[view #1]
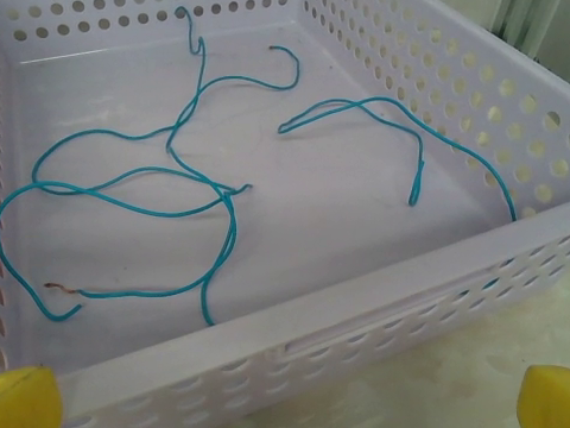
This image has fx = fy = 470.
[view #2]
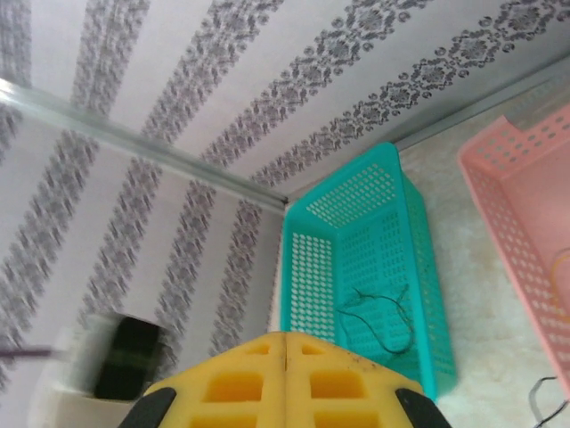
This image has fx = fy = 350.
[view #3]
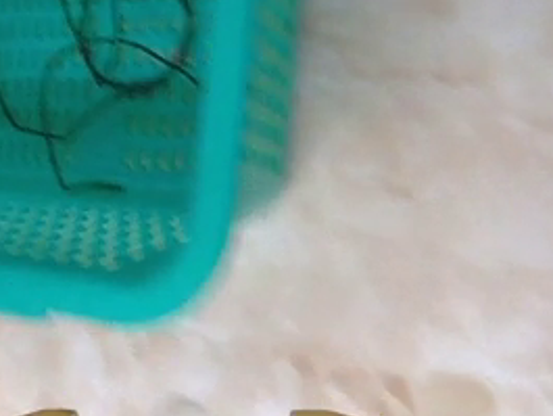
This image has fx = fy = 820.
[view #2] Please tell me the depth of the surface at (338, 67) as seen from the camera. approximately 520 millimetres
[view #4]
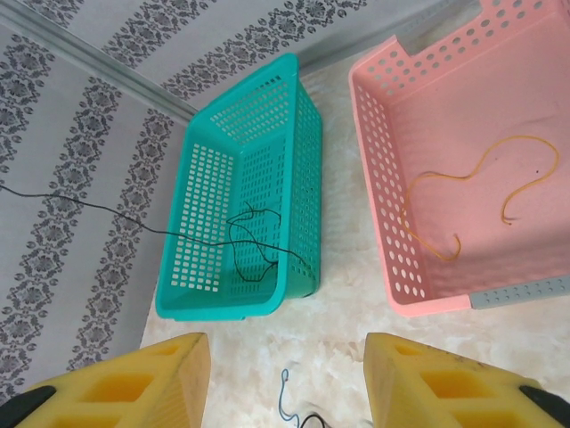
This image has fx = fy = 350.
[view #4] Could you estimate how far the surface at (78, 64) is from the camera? approximately 713 millimetres
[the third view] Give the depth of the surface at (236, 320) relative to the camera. approximately 336 millimetres
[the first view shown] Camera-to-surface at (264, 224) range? approximately 245 millimetres
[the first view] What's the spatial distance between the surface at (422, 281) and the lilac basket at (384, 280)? approximately 10 millimetres
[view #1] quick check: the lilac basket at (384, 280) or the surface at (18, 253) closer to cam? the lilac basket at (384, 280)
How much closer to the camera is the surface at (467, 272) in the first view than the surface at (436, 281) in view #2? 333 millimetres
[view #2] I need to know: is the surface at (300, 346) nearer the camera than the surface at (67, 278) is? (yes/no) yes
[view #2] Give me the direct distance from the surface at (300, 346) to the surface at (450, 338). approximately 424 millimetres
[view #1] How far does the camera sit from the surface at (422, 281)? approximately 123 millimetres
